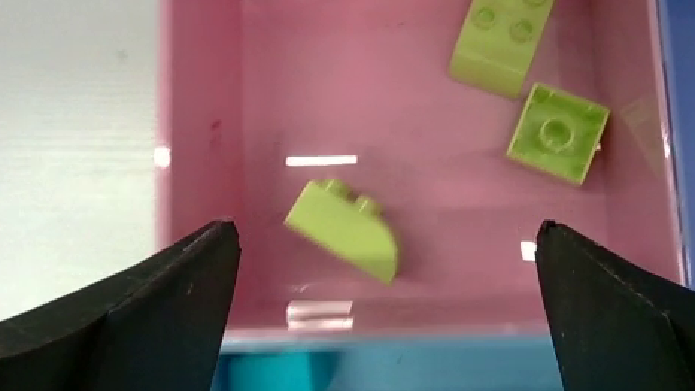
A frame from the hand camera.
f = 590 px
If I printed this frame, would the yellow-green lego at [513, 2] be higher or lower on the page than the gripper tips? The yellow-green lego at [513, 2] is higher in the frame.
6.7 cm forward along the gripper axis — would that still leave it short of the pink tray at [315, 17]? yes
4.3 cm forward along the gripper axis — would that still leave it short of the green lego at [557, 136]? yes
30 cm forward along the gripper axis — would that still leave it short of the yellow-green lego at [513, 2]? no
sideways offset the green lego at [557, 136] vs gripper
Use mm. 68 mm right.
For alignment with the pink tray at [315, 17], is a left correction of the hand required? yes
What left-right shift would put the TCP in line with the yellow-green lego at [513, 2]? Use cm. 5.3 cm right, more or less.
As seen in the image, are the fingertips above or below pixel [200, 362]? In the image, the fingertips are above pixel [200, 362].
